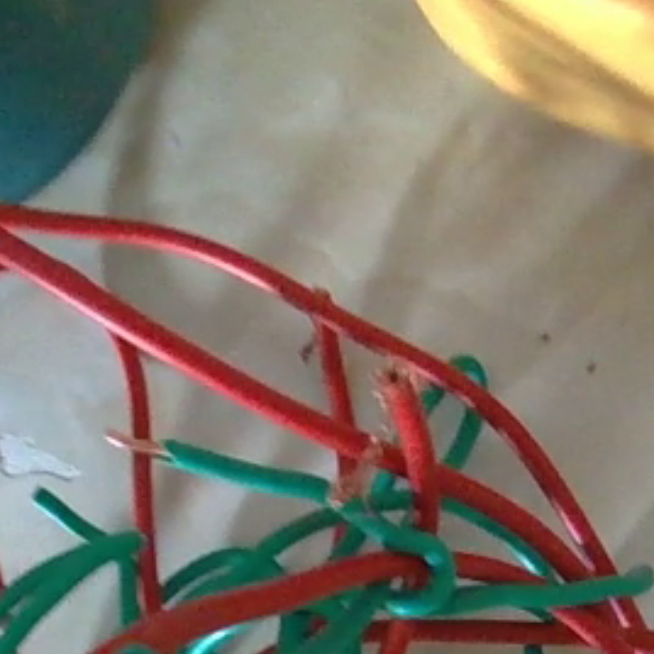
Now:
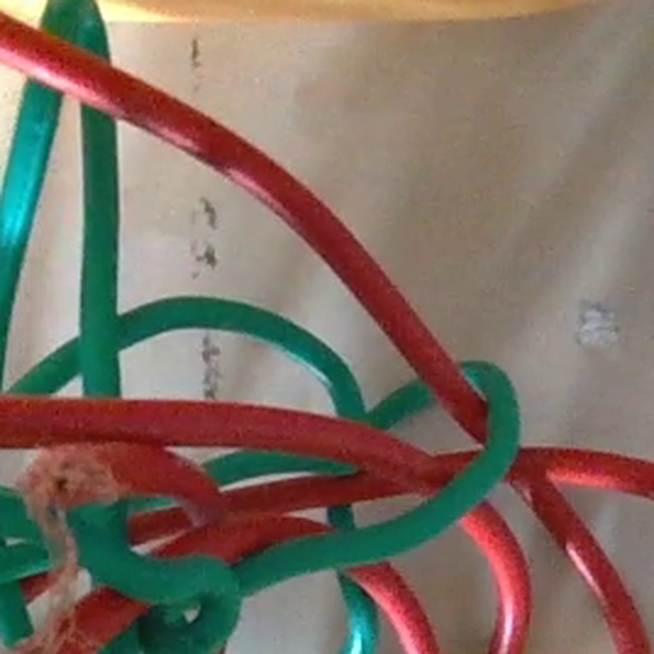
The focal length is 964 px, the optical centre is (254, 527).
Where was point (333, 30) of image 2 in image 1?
out of view
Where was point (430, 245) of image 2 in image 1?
out of view
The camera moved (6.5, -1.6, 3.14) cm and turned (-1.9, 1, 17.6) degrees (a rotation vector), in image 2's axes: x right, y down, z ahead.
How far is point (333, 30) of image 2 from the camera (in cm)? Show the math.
Match in image 1: out of view, so can't triangulate
Estimated depth ≈ 9.7 cm
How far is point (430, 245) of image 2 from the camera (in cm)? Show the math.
Match in image 1: out of view, so can't triangulate
Estimated depth ≈ 9.7 cm
